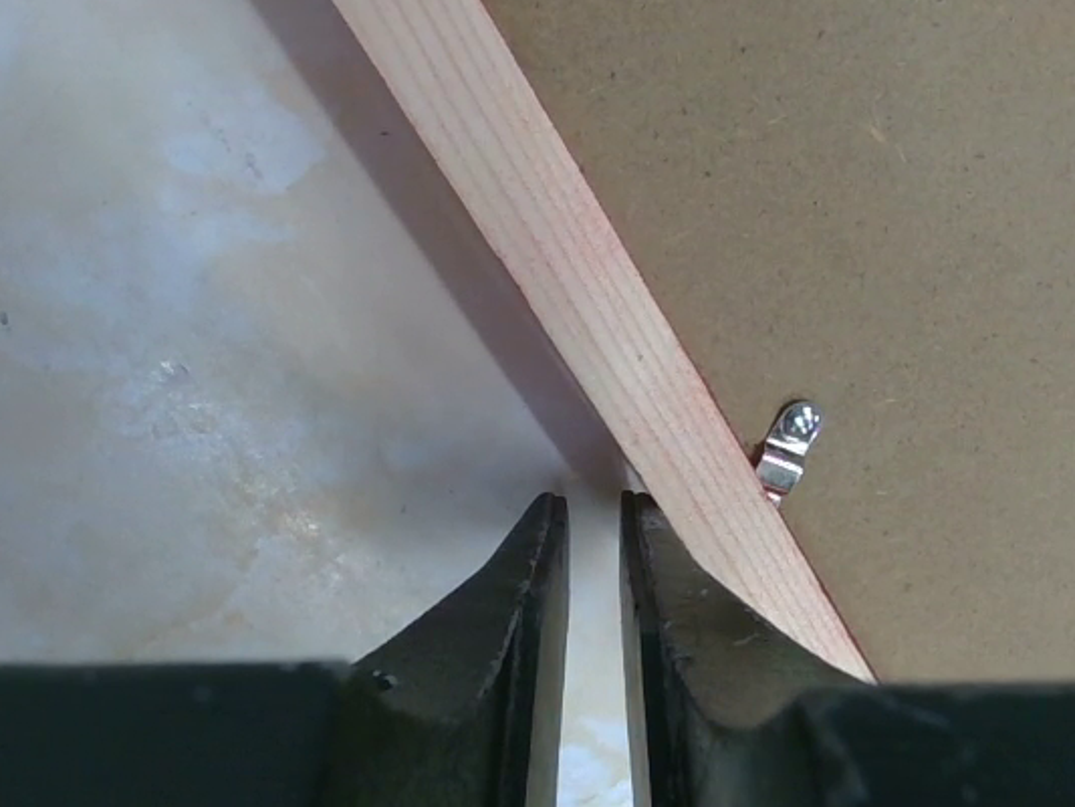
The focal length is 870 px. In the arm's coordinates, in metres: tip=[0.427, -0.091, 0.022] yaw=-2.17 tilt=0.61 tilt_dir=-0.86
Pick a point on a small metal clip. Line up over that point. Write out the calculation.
Small metal clip: at (795, 428)
Spot straight below the gripper: (588, 504)
Gap right in the image ≈ 0.035 m
Gap up in the image ≈ 0.015 m
Image right, in the arm's axes = (cos(yaw), sin(yaw)) = (cos(-2.17), sin(-2.17)) = (-0.564, -0.826)
Image up, in the arm's axes = (-sin(yaw), cos(yaw)) = (0.826, -0.564)
Move = gap right × image right + gap up × image up = 0.035 × (-0.564, -0.826) + 0.015 × (0.826, -0.564) = (-0.007, -0.037) m
Target = tip + move = (0.427, -0.091) + (-0.007, -0.037) = (0.420, -0.128) m
Length of the move = √((-0.007)² + (-0.037)²) = 0.038 m
Lined up to begin with (within 0.02 m)? 0.038 ≥ 0.02, so no
